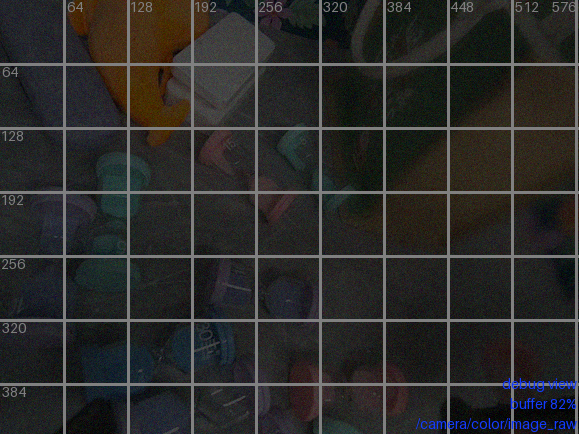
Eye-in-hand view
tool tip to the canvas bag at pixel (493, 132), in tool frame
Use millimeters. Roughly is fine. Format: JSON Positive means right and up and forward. {"right_mm": 189, "up_mm": 22, "forward_mm": 238}
